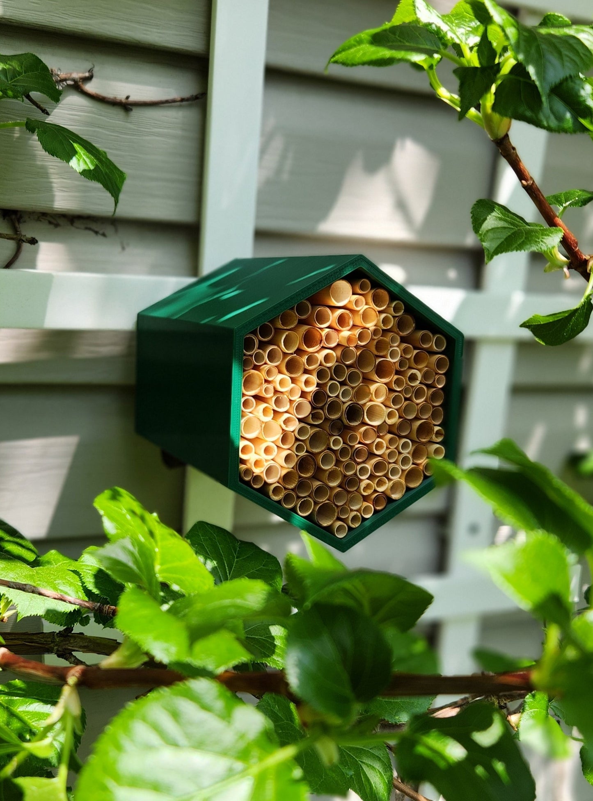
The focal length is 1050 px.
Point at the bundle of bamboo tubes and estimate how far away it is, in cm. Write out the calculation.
Pixel: (342, 405)
Edges: (313, 518), (371, 283)
Apparent size = √((371 - 313)² + (518 - 283)²) = 242 px
Real size ≈ 16.1 cm
Depth = focal length × real size / apparent size = 1050 × 16.1 / 242 = 69.9 cm
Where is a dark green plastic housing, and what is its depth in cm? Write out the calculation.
Pixel: (216, 368)
Edges: (138, 364), (458, 376)
Apparent size = √((458 - 138)² + (376 - 364)²) = 320 px
Real size ≈ 21.4 cm
Depth = focal length × real size / apparent size = 1050 × 21.4 / 320 = 70.2 cm
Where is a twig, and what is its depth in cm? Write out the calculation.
Pixel: (114, 100)
Edges: (54, 79), (205, 95)
Apparent size = √((205 - 54)² + (95 - 79)²) = 152 px
Real size ≈ 11.0 cm
Depth = focal length × real size / apparent size = 1050 × 11.0 / 152 = 76.0 cm
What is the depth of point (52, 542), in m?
0.84
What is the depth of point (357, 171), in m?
0.89
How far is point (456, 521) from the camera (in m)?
1.01
